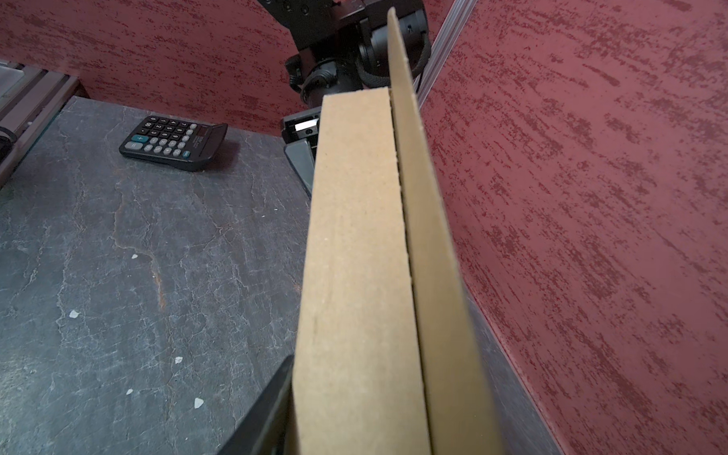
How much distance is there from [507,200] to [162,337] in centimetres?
57.3

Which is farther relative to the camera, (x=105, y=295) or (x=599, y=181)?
(x=599, y=181)

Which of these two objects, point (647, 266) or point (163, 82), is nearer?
point (647, 266)

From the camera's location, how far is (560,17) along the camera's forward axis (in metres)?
0.452

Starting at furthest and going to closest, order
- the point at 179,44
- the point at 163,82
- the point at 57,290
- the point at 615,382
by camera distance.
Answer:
the point at 163,82 → the point at 179,44 → the point at 615,382 → the point at 57,290

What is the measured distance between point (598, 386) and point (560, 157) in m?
0.321

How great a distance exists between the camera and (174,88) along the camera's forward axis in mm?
561

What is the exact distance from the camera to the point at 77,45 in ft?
1.529

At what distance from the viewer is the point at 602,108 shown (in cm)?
40.0

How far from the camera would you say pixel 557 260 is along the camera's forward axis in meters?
0.451

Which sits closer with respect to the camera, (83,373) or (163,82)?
(83,373)

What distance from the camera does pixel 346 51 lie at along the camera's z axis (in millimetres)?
242

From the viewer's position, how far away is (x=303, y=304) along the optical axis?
0.280ft

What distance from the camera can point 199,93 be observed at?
1.911ft

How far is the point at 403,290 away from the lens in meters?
0.084

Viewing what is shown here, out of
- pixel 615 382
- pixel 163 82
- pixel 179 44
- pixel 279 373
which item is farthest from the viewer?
pixel 163 82

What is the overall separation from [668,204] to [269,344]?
519mm

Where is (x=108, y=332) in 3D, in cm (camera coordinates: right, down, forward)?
(-27.1, 10.4, 28.3)

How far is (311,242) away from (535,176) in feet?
1.670

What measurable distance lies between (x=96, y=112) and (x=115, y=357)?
0.431 metres

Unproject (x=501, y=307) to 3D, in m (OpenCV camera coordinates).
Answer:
(0.263, 0.143, 0.534)

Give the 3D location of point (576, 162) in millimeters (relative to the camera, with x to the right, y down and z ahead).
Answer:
(330, -95, 428)

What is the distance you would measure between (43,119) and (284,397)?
632mm
